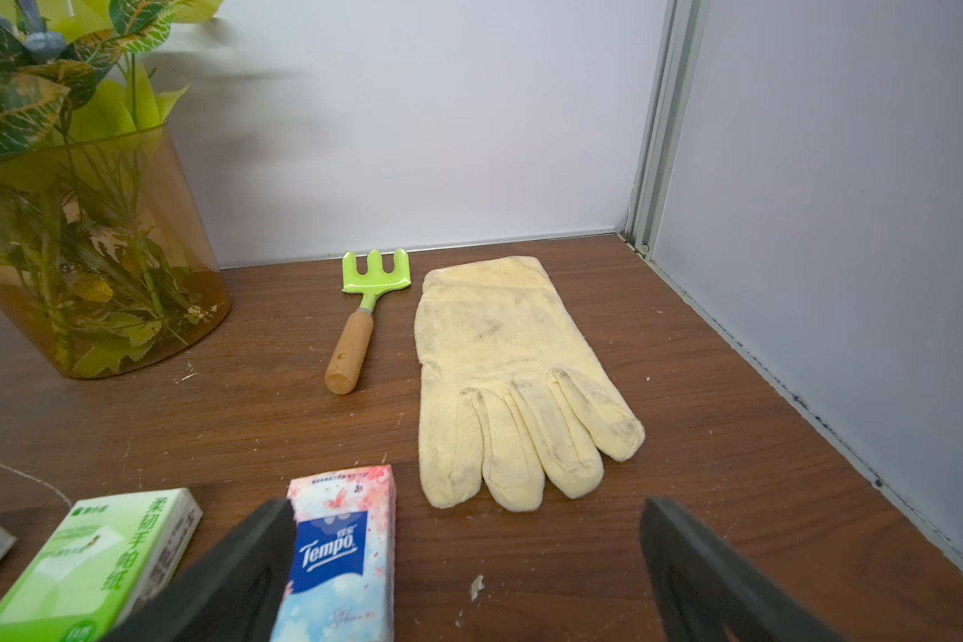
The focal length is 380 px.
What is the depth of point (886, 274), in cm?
24.4
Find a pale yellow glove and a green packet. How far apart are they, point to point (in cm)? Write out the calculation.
Pale yellow glove: pixel (508, 377), depth ≈ 27.7 cm
Green packet: pixel (107, 557), depth ≈ 17.9 cm
Difference across the image ≈ 21.6 cm
Depth difference = 27.7 - 17.9 = 9.8 cm
Total distance = sqrt(difference across the image^2 + depth difference^2) = sqrt(21.6^2 + 9.8^2) = 23.7 cm
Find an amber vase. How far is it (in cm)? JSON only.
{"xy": [66, 251], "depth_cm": 28.2}
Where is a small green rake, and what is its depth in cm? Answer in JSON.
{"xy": [364, 315], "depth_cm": 34.8}
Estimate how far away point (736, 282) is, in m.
0.37
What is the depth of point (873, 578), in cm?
17.2
